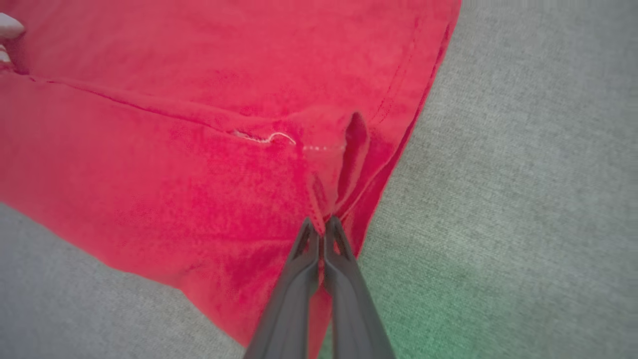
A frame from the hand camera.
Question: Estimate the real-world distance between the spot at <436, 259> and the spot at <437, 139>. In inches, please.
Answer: 2.2

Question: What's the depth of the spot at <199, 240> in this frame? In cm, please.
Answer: 11.7

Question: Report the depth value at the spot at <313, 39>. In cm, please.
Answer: 14.3

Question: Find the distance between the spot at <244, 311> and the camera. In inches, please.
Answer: 4.1

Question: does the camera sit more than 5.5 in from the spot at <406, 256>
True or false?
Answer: false

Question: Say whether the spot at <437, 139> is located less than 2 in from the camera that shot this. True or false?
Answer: false

